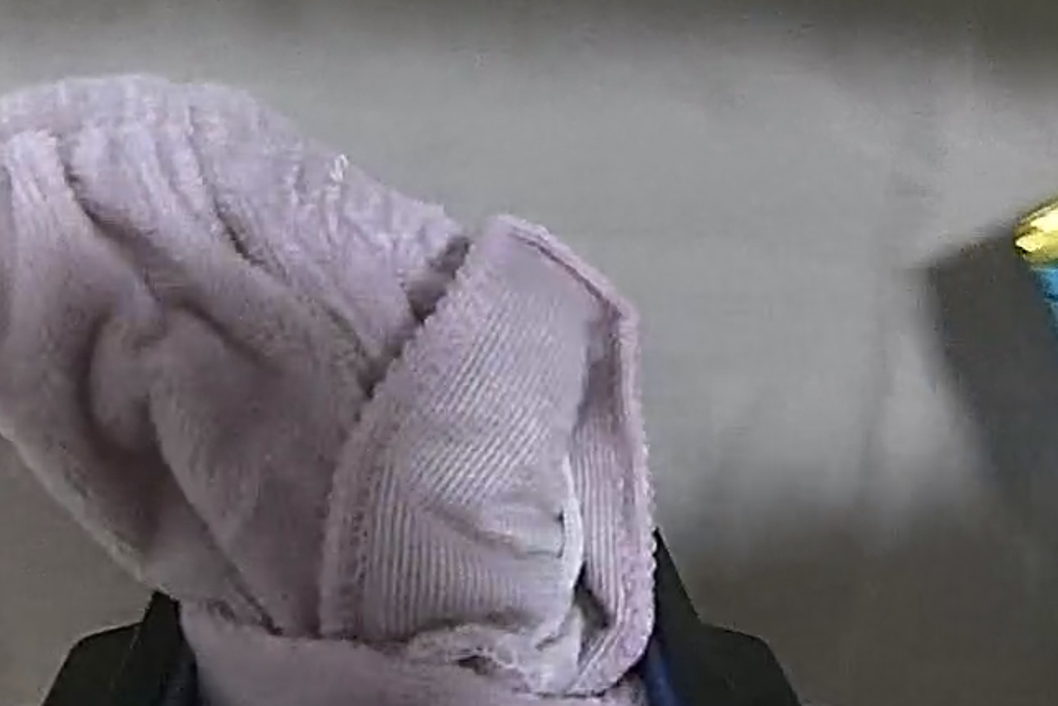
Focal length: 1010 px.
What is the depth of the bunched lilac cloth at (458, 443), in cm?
9.8
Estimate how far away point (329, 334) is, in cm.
9.1
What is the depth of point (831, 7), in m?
0.14
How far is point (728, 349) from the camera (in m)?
0.14
